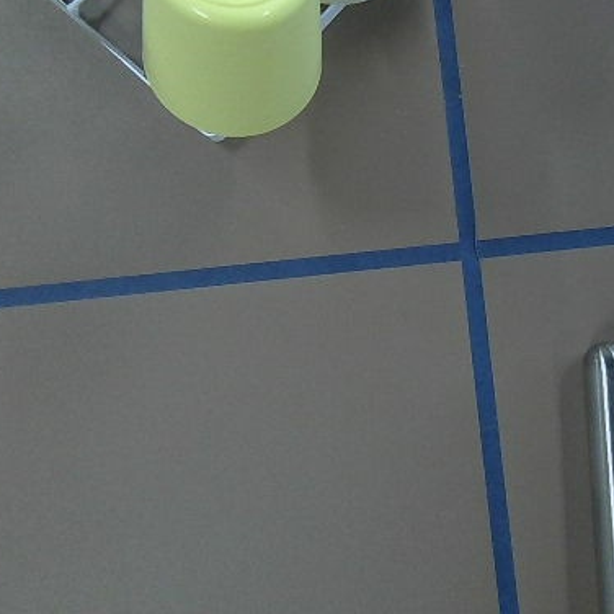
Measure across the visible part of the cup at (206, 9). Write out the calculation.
Real size ≈ 6.1 cm
Edge pixels: (144, 9), (319, 9)
Apparent size = 319 - 144 = 175 px
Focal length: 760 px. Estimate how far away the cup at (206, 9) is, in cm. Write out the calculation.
Depth = focal length × real size / apparent size = 760 × 6.1 / 175 = 26.5 cm
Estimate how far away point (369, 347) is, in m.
0.399
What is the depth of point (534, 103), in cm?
41.1
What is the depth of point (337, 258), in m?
0.403
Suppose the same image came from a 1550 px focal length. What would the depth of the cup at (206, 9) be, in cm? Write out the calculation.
Depth = focal length × real size / apparent size = 1550 × 6.1 / 175 = 54.0 cm
